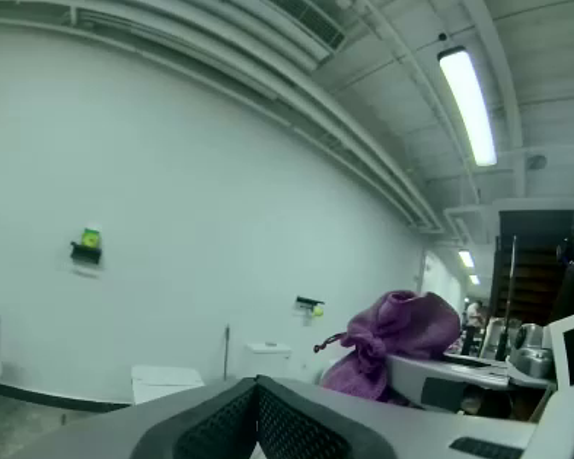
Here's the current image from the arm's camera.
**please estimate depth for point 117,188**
approx. 1137 millimeters

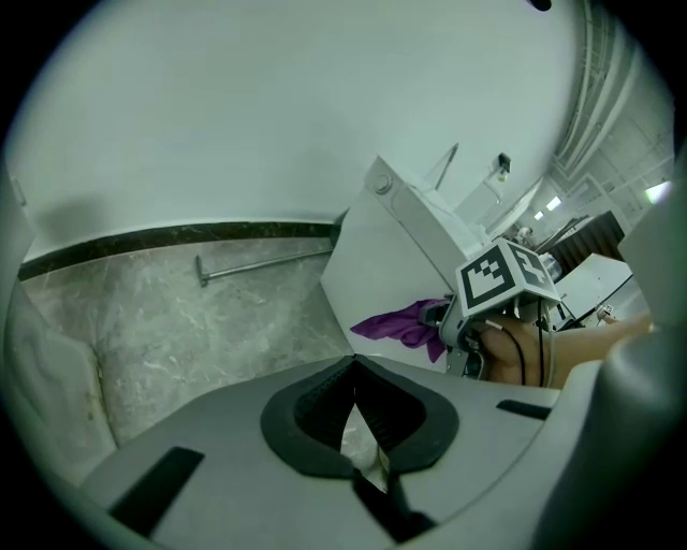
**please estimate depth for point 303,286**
approx. 632 millimeters

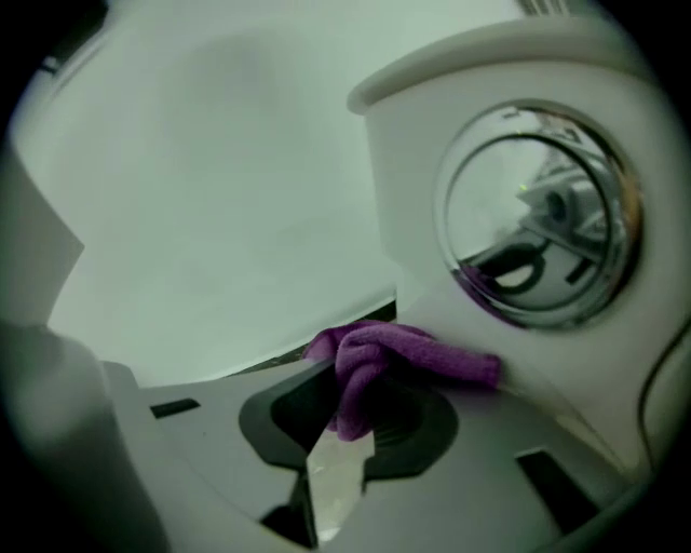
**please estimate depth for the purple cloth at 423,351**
approx. 74 millimeters

